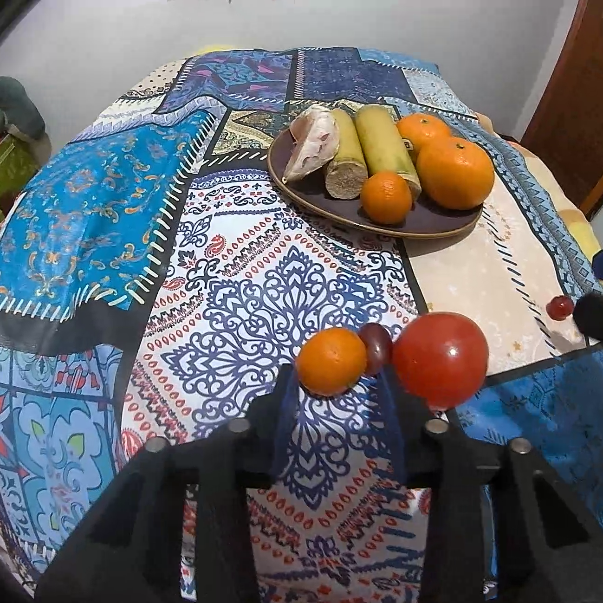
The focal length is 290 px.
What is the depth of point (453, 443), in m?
0.068
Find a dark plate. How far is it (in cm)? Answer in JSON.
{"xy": [427, 221], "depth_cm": 21.0}
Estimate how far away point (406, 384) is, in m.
0.123
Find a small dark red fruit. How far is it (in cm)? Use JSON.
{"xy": [559, 308], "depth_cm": 18.5}
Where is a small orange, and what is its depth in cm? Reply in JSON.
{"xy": [329, 363], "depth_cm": 12.1}
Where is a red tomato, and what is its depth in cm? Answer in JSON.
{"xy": [440, 353], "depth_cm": 11.7}
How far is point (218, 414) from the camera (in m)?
0.123
